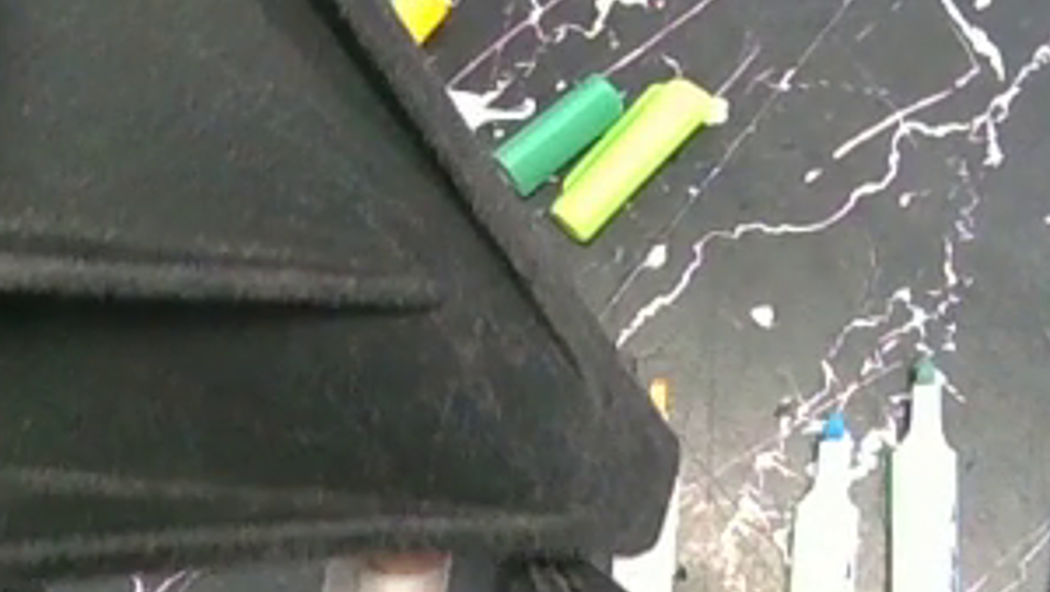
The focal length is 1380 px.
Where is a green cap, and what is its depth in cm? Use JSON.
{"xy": [677, 110], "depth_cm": 30.3}
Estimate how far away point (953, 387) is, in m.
0.294
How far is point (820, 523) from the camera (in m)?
0.291
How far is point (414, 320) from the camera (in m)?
0.118
